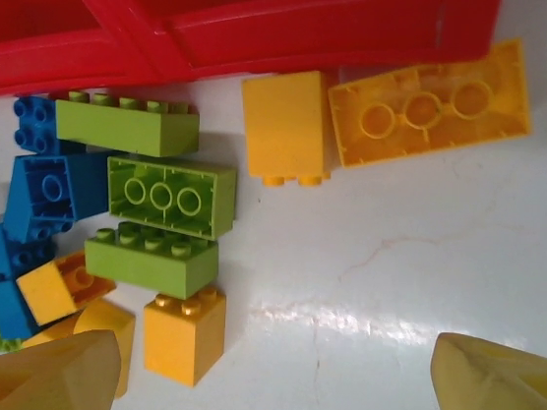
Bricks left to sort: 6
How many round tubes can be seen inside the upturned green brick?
Three tubes
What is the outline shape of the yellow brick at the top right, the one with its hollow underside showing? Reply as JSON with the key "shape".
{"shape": "rectangle"}
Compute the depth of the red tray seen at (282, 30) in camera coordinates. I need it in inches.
5.2 inches
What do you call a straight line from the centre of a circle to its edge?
A radius
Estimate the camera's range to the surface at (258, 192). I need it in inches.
7.6 inches
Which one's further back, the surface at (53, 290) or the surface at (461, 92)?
The surface at (53, 290)
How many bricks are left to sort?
6 bricks
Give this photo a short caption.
Colourful toy bricks on a pale surface
